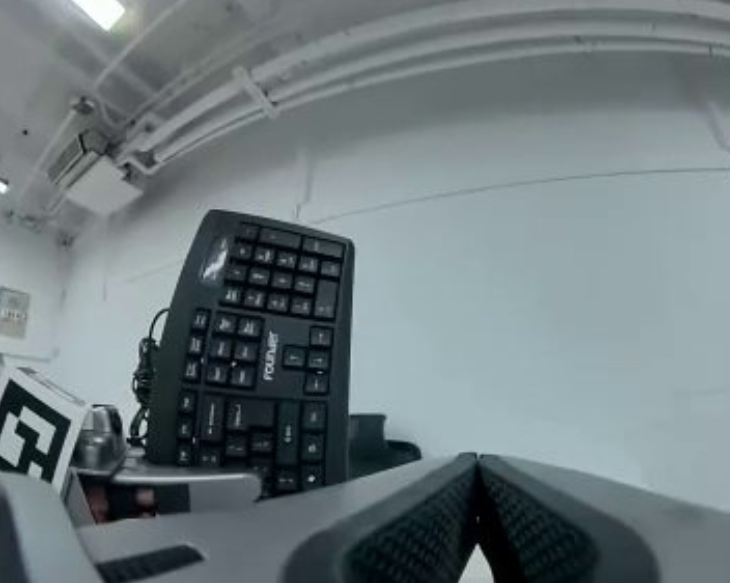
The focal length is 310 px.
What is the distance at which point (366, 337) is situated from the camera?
1.945 feet

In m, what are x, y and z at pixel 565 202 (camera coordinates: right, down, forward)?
(0.351, -0.173, 0.480)

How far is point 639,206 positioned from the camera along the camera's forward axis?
1.350ft

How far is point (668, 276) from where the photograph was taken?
0.364 metres

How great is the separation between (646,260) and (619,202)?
4.83 inches

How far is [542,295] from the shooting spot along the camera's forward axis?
0.464 metres

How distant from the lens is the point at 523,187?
0.523 m

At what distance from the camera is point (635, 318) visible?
380 millimetres

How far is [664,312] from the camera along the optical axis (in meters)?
0.357

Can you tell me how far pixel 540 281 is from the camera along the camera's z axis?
0.471 meters

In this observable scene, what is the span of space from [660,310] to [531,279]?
0.235 m

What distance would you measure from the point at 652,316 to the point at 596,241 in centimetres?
16.6

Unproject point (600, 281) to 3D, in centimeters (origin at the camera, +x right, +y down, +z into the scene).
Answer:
(38.6, -2.3, 42.2)

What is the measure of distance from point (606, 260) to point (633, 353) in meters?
0.170

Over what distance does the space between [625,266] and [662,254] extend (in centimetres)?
7.9

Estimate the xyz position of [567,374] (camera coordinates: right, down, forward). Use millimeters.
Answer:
(315, 135, 416)

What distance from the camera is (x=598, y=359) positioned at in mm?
397
